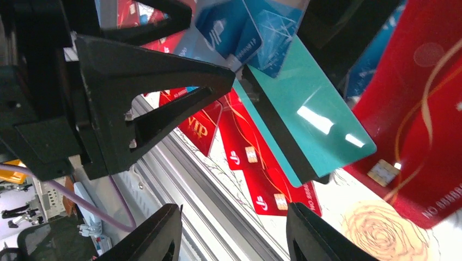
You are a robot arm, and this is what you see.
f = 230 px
The red VIP card at (408, 109) lies, in relation to the blue diamond-print card at (276, 14), on the right side of it in the image.
Gripper direction (vertical, image) to get away from the blue diamond-print card at (276, 14): down.
The red VIP card at (408, 109) is the target; the vertical direction the blue diamond-print card at (276, 14) needs to travel in the image is down.
